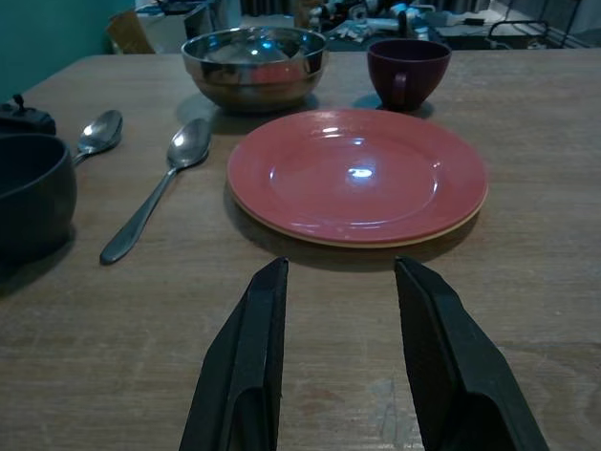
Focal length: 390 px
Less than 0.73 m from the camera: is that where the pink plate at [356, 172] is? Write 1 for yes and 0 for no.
1
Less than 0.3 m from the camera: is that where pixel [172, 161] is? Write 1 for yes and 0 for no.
0
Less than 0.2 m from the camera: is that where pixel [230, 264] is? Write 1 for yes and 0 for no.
0
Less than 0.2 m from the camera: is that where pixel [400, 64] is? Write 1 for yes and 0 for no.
0
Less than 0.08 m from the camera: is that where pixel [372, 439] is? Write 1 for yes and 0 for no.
0
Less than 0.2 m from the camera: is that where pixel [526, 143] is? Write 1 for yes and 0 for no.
0
